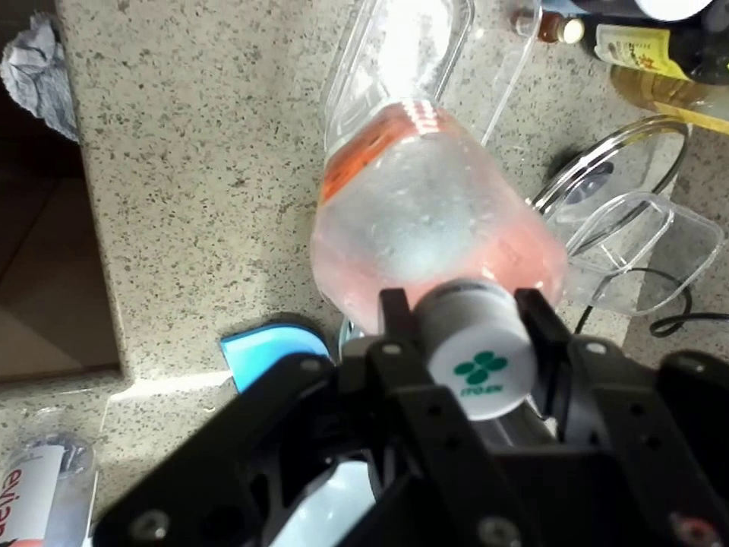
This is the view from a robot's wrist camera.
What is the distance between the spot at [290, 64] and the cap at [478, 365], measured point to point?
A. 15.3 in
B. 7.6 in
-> A.
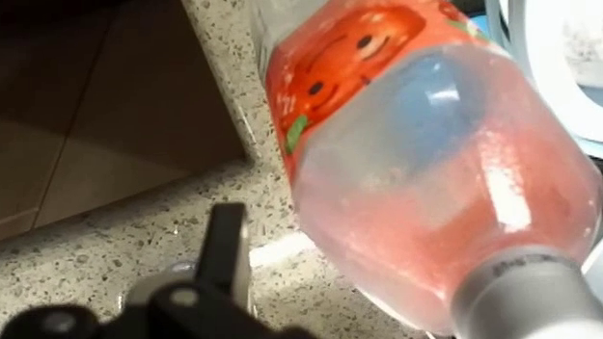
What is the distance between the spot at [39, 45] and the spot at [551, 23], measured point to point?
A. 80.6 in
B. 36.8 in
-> B.
